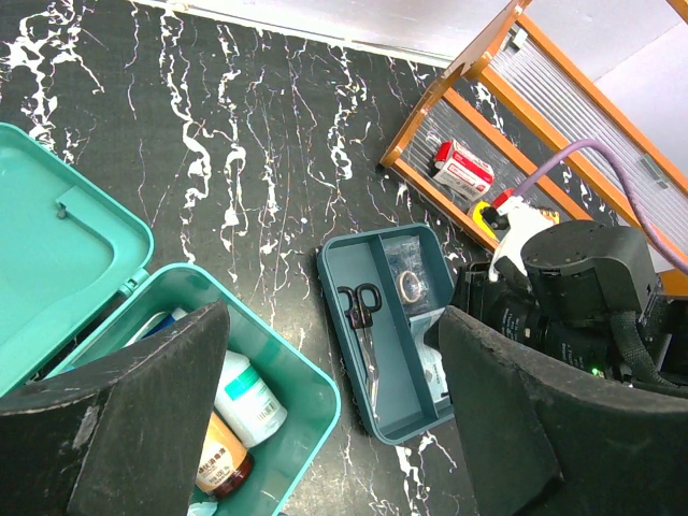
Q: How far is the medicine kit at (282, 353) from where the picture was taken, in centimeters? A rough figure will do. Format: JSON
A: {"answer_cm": 30}
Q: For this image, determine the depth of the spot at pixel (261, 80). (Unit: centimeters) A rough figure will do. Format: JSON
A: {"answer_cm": 50}
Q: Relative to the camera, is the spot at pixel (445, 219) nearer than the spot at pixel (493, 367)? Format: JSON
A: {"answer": false}
